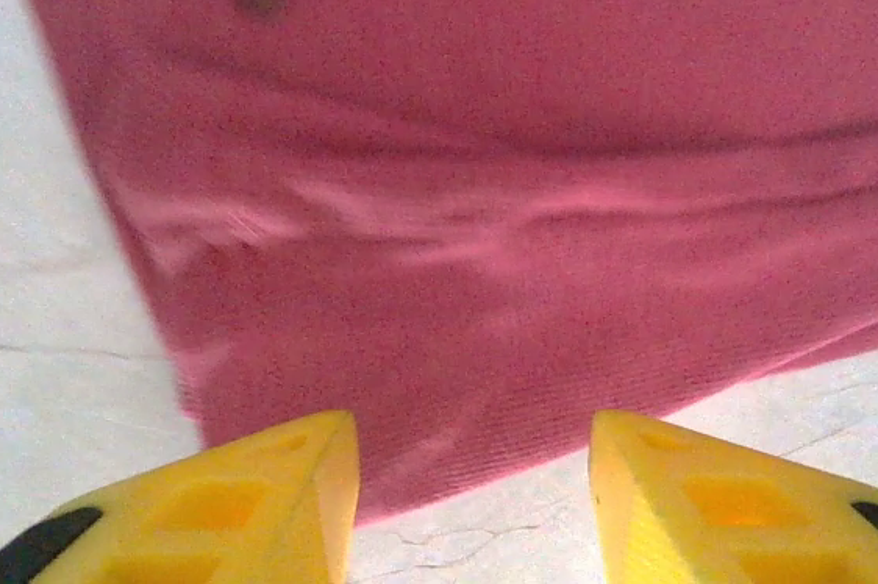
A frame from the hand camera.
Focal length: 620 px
gripper lateral delta to the red cloth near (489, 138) - 0.4 cm right
the red cloth height off gripper centerline, wrist view - 3.0 cm up
remaining stroke from fingertips to the red cloth - 5.2 cm
